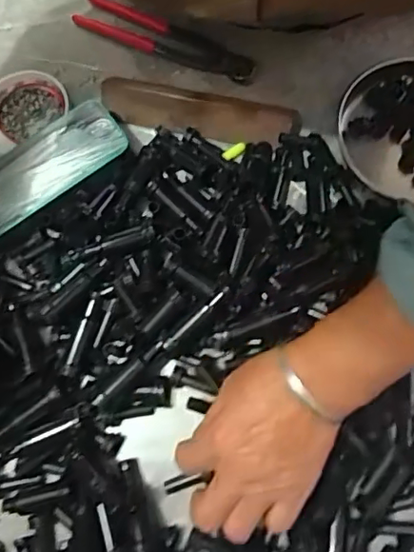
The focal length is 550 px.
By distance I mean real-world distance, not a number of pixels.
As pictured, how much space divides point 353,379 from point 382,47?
352 mm

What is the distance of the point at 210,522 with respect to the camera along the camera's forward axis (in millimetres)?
370

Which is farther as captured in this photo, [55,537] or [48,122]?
[48,122]

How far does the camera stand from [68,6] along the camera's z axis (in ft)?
1.844

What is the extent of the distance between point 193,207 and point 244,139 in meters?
0.085

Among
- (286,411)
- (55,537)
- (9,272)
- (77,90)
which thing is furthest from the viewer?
(77,90)

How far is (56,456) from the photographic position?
1.459 ft

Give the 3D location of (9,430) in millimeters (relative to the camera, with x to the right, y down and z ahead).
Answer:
(-147, 113, 430)

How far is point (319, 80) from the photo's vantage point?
50.7 centimetres

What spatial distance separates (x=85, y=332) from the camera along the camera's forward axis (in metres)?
0.444

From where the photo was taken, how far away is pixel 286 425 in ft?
1.164

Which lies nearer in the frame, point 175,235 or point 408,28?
point 175,235

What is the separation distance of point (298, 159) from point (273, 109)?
0.164ft

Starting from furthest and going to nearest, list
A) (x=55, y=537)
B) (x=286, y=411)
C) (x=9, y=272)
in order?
(x=9, y=272) → (x=55, y=537) → (x=286, y=411)

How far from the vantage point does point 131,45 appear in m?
0.542

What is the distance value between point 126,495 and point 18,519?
0.090m

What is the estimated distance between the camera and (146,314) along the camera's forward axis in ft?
1.489

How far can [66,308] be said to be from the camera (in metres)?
0.441

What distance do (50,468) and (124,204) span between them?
0.708 feet

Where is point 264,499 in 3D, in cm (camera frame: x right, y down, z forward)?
(3.6, 13.6, 36.1)

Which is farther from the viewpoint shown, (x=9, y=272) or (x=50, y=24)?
(x=50, y=24)

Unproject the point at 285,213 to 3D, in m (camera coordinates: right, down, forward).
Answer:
(0.067, -0.055, 0.469)

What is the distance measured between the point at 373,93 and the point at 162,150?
0.675ft
